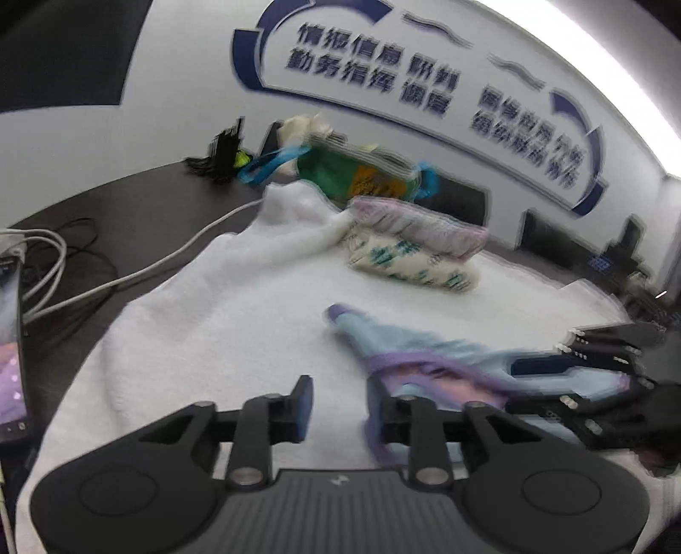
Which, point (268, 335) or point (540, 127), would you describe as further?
point (540, 127)

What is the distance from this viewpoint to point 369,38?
6.233 ft

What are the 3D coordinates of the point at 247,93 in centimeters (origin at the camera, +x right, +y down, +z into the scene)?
(-76.3, -176.2, 209.0)

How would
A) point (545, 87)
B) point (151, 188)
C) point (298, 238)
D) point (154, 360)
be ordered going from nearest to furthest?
point (154, 360)
point (298, 238)
point (151, 188)
point (545, 87)

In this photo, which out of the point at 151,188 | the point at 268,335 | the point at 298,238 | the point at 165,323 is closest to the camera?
the point at 165,323

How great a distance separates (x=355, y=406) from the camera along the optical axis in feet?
0.68

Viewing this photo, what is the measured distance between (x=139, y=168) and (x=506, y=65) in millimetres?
3391

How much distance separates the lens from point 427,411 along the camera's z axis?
93 millimetres

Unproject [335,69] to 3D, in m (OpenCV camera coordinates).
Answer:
(-0.038, -1.943, 2.046)

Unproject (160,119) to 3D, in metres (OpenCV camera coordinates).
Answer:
(-1.521, -1.591, 2.007)

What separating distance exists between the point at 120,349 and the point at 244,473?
14.3 centimetres

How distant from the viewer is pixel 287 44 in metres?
1.90

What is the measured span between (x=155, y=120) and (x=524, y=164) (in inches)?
131.90

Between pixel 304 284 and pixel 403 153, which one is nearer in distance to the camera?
pixel 304 284

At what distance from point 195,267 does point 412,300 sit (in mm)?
260

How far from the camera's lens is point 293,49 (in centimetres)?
192.4

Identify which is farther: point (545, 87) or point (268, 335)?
point (545, 87)

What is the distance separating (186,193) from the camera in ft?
1.71

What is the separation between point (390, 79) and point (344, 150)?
214.5 cm

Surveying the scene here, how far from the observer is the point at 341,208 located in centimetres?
72.6

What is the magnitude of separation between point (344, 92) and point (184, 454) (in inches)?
108.62

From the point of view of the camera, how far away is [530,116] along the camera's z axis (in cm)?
222.5

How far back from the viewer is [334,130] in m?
2.32
